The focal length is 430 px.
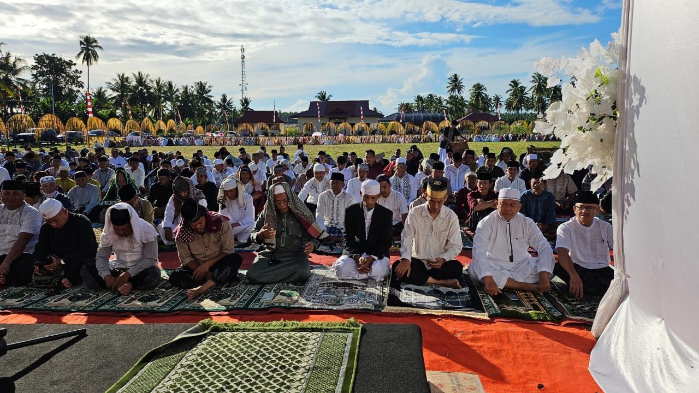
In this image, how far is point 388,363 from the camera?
2.09 meters

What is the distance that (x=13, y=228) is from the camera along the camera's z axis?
4.49 meters

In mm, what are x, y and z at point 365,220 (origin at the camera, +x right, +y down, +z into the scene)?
(172, 269, 4730)

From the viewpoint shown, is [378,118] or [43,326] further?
[378,118]

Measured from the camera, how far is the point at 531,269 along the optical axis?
4.16 metres

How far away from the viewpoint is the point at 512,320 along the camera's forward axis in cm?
350

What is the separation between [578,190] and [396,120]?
1528 inches

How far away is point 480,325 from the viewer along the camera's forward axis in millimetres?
3443

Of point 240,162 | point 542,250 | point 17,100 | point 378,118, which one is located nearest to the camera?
point 542,250

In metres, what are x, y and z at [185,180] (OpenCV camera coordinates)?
(-2.15, -0.21, 5.62)

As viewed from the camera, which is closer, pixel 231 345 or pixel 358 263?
pixel 231 345

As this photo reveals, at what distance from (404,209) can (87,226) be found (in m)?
4.02

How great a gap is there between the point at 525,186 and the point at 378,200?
2.43m

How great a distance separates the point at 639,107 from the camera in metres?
2.16

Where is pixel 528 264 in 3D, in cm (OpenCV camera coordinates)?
(175, 66, 418)

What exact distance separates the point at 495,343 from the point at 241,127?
39.9 m

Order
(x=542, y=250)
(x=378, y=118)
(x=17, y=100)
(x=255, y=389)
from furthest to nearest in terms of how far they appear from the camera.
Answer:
(x=378, y=118) → (x=17, y=100) → (x=542, y=250) → (x=255, y=389)

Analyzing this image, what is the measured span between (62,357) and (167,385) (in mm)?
711

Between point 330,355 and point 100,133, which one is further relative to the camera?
point 100,133

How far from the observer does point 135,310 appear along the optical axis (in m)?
3.79

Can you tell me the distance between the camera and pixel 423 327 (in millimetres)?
3418

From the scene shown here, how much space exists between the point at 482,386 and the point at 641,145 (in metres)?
1.63

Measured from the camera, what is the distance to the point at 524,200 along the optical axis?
6094mm
